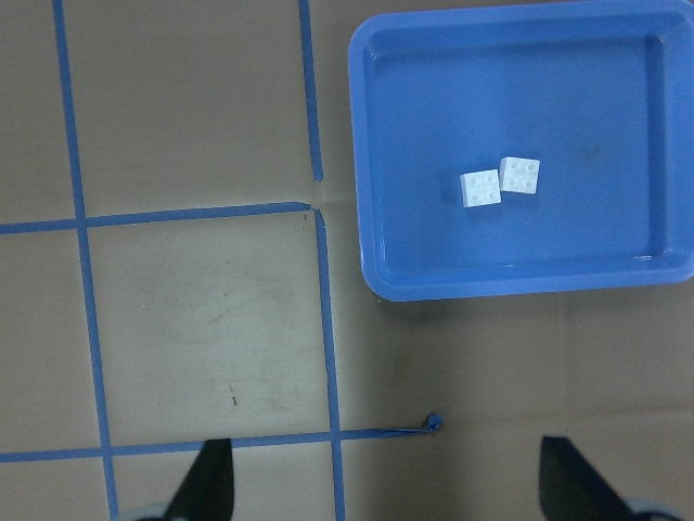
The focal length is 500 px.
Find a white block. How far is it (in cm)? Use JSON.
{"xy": [480, 185], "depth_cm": 48.3}
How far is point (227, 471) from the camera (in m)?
0.139
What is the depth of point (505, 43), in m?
0.490
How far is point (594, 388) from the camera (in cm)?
52.1
